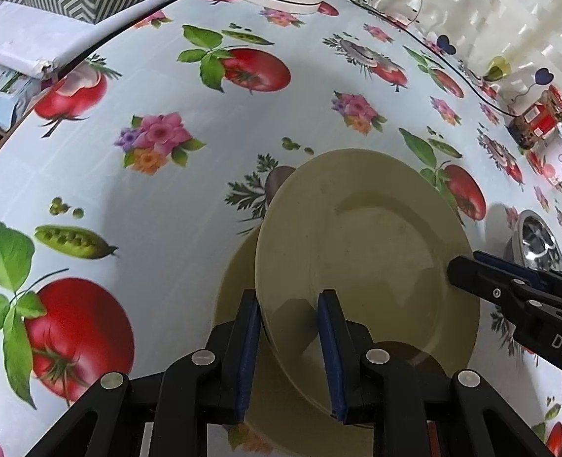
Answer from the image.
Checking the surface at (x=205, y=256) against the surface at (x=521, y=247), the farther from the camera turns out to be the surface at (x=521, y=247).
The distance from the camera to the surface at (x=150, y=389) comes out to 68 millimeters.
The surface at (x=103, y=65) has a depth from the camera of 196 millimeters.
